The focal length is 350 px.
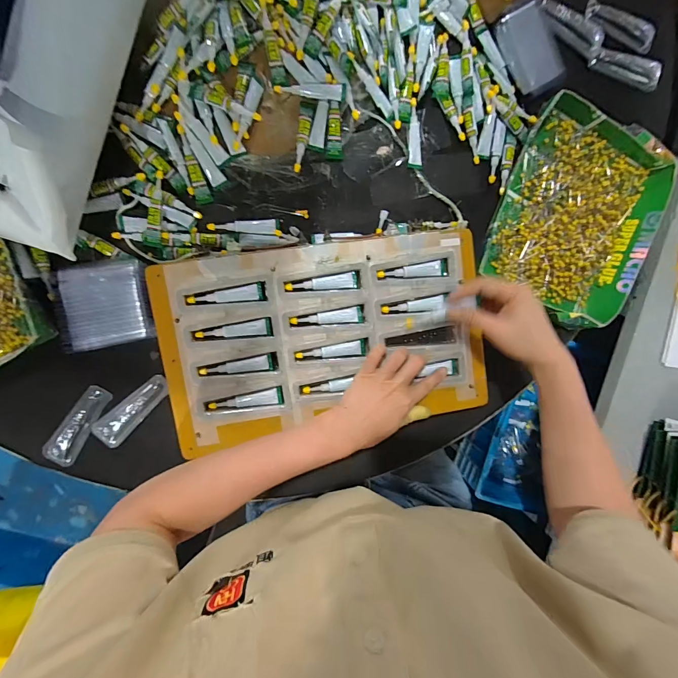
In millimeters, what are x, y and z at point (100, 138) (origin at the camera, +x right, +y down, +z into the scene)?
(-254, -214, 372)

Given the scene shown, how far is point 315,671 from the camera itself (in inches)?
6.68

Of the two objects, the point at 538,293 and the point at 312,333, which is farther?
the point at 538,293

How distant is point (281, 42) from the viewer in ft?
1.333

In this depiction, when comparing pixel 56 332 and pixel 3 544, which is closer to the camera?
pixel 56 332

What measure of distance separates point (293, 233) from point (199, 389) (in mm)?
220

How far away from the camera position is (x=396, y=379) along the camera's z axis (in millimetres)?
392

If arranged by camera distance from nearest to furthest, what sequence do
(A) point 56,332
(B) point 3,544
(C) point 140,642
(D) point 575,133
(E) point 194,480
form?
(C) point 140,642 → (E) point 194,480 → (A) point 56,332 → (D) point 575,133 → (B) point 3,544

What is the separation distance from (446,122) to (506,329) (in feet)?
0.935

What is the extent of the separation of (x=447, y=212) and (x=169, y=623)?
1.600 feet

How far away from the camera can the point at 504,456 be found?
842mm

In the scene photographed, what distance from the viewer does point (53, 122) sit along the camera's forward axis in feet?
1.050

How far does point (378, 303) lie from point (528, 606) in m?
0.304

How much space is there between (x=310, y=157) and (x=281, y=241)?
109 mm

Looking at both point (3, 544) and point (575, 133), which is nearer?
point (575, 133)

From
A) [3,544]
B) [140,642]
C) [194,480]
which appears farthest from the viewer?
[3,544]

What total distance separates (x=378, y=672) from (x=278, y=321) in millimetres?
317

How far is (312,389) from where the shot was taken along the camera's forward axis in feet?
1.412

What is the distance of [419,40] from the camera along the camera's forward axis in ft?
1.430

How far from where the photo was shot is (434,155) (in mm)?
456

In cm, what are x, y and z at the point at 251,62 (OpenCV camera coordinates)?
(-10.3, -32.6, 41.1)

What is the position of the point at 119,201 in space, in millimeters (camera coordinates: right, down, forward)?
(-256, -161, 408)

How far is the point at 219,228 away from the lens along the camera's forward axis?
42.4 cm
